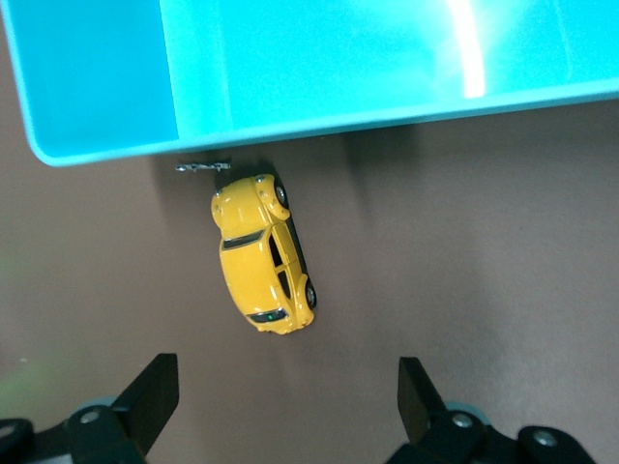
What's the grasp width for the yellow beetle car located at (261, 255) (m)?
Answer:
Approximately 0.052m
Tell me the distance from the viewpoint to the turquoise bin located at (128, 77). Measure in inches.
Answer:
Approximately 8.6in
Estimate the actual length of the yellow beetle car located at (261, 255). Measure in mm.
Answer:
Approximately 104mm
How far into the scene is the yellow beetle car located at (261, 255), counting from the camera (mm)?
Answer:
Approximately 227mm
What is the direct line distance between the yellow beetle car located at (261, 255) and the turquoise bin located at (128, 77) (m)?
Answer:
Approximately 0.130m
